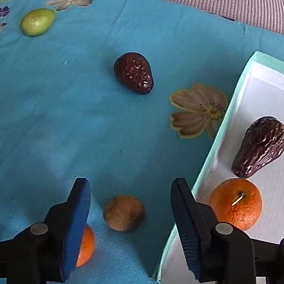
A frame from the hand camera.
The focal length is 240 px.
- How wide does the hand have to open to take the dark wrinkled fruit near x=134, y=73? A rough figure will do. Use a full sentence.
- For the dark wrinkled fruit near x=134, y=73, the width is 45 mm.
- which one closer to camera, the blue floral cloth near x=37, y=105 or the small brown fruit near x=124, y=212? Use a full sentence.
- When the blue floral cloth near x=37, y=105 and the small brown fruit near x=124, y=212 are compared by distance to the camera, the closer is the small brown fruit.
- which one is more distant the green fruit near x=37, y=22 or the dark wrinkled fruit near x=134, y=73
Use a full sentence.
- Of the two, the green fruit near x=37, y=22 and the dark wrinkled fruit near x=134, y=73, the farther is the green fruit.
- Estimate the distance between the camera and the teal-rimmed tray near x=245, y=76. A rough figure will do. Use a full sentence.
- Judging by eye, the teal-rimmed tray near x=245, y=76 is 202 mm from the camera.
